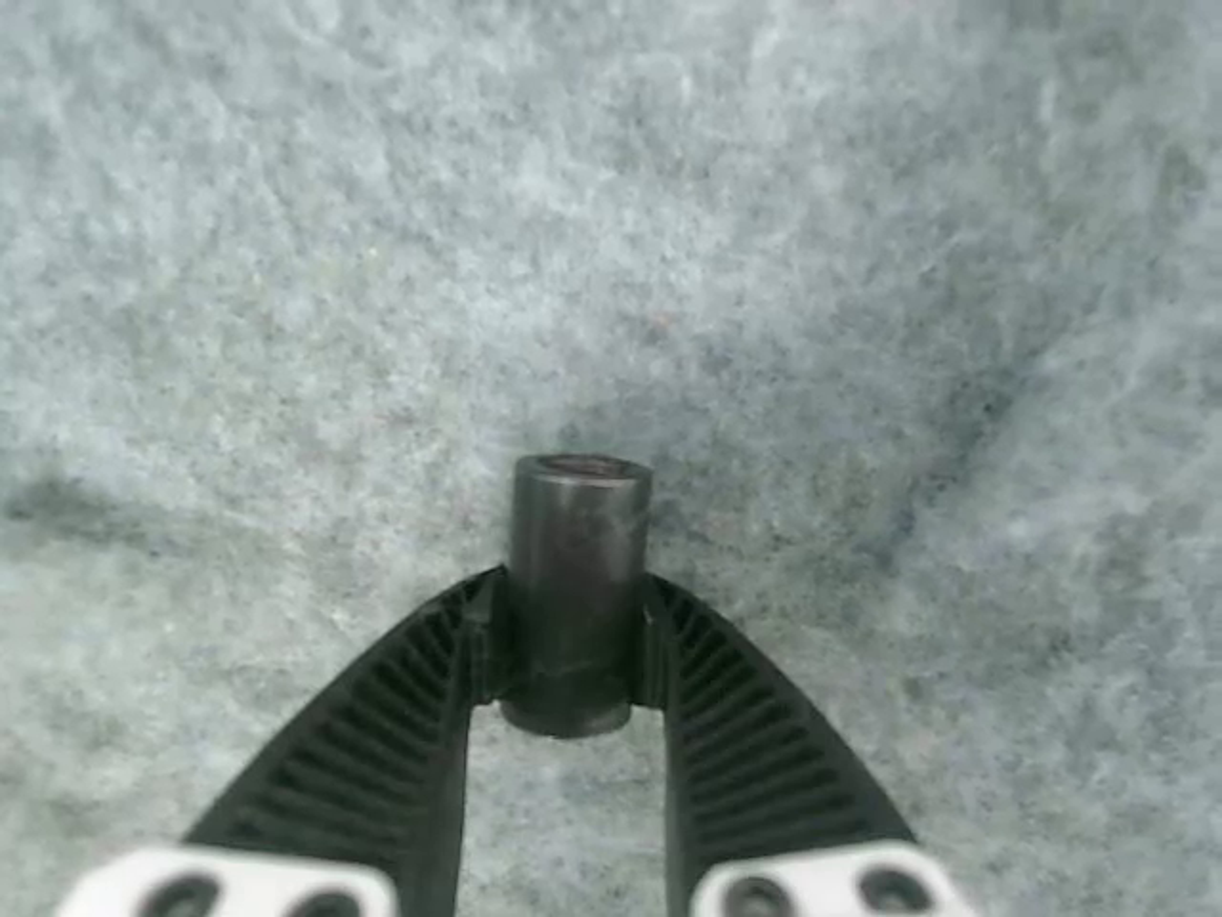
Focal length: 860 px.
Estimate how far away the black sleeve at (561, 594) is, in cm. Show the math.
True span ≈ 1.7 cm
Edge pixels: (510, 591), (639, 600)
Span in the image = √((639 − 510)² + (600 − 591)²) = 129 px
Distance from the camera = focal length × true span / span in the image = 860 × 1.7 / 129 = 11.3 cm
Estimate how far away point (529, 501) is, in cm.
11.0
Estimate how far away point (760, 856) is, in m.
0.08
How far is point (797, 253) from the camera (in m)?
0.12
